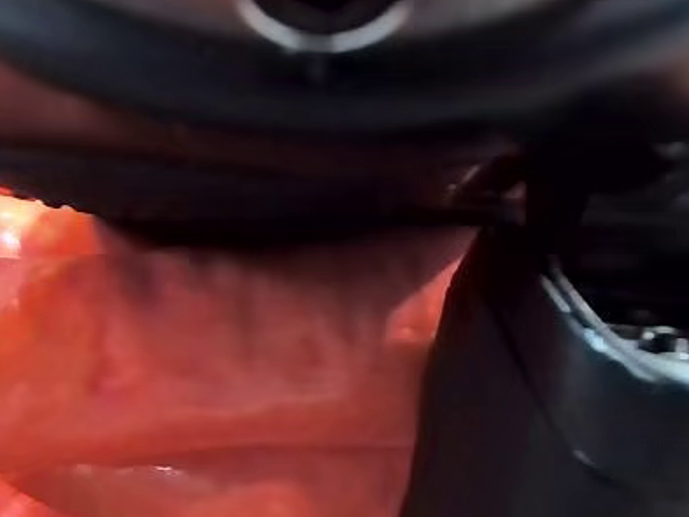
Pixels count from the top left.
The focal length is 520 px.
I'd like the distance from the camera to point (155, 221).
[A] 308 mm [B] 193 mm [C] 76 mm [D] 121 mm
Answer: C
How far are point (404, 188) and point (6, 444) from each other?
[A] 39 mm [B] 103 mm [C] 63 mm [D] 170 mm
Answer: C
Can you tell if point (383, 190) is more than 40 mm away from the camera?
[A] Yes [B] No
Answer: A
